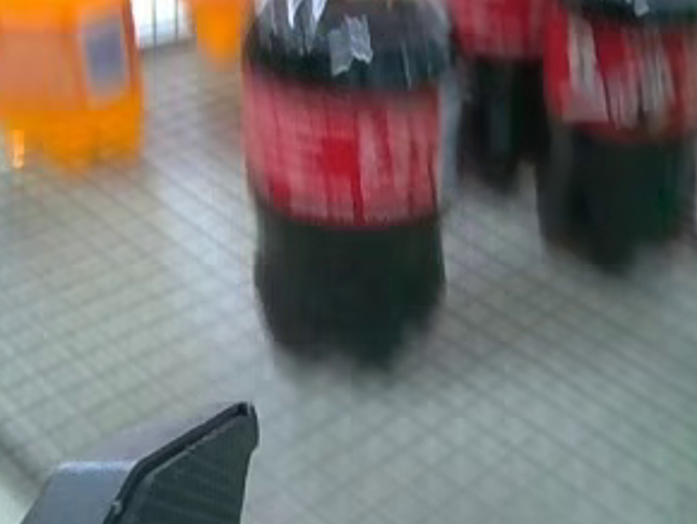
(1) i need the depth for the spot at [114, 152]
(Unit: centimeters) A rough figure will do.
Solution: 43 centimeters
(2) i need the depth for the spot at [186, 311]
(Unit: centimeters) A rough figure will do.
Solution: 34 centimeters
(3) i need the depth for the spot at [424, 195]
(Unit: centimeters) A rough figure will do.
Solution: 28 centimeters
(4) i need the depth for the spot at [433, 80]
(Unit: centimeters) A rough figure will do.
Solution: 26 centimeters
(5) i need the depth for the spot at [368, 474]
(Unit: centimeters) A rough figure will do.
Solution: 28 centimeters
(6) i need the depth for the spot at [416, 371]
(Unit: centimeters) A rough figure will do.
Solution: 32 centimeters
